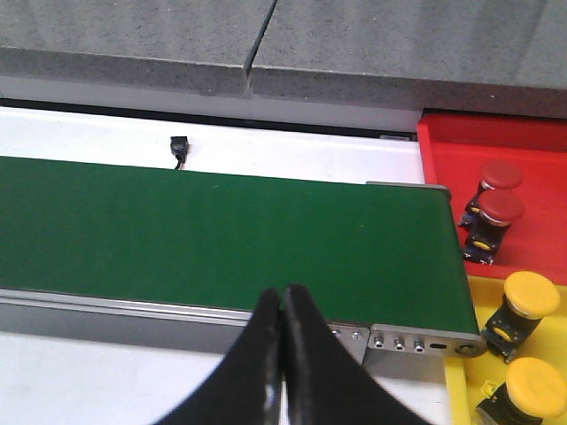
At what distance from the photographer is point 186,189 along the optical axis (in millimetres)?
410

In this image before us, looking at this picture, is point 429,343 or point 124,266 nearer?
point 429,343

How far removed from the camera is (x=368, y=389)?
0.226 ft

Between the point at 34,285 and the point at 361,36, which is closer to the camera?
the point at 34,285

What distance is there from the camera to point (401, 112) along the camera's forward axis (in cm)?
55.6

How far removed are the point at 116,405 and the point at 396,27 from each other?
1.834ft

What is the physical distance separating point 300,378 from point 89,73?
58.8 centimetres

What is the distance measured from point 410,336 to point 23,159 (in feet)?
1.309

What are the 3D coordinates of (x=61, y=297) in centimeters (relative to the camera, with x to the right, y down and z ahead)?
(-16.5, 7.2, 33.2)

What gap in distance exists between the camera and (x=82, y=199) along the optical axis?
0.401m

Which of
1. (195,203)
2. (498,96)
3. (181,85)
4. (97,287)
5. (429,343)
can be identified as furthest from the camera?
(181,85)

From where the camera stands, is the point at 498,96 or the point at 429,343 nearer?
the point at 429,343

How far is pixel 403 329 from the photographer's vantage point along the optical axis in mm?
309

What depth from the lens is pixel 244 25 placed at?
60.8cm

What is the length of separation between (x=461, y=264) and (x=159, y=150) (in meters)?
0.388

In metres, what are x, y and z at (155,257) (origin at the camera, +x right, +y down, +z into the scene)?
(-0.102, 0.044, 0.354)

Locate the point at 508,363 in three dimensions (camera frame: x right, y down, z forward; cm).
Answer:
(18.6, 13.1, 35.9)

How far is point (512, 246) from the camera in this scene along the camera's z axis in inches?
17.51

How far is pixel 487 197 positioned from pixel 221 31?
401 millimetres

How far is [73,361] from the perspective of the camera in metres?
0.367

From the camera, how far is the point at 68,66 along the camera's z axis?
56.6 centimetres

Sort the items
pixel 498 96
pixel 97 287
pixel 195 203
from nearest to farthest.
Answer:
1. pixel 97 287
2. pixel 195 203
3. pixel 498 96

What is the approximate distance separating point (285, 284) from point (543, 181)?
36.3 centimetres
